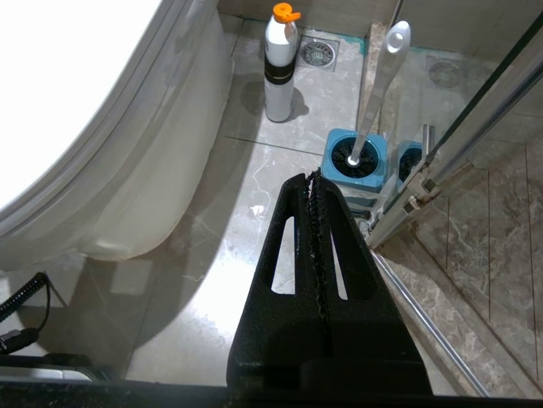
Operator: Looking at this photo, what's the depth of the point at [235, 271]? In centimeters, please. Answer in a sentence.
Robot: From the lens, the point at [235, 271] is about 70 cm away.
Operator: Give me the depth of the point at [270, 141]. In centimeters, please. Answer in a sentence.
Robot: Measured from the camera, the point at [270, 141] is 80 cm away.
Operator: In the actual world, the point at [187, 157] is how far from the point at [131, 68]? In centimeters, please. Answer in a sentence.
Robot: Going straight from the point at [187, 157] to the point at [131, 68] covers 36 cm.
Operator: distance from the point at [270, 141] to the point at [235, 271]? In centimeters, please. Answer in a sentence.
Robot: From the point at [270, 141] to the point at [235, 271] it is 29 cm.
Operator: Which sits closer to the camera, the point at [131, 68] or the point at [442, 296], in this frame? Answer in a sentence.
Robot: In the comparison between the point at [131, 68] and the point at [442, 296], the closer to the camera is the point at [131, 68].
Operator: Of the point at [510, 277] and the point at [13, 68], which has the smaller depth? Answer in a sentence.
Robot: Depth-wise, of the point at [510, 277] and the point at [13, 68], the nearer is the point at [13, 68].
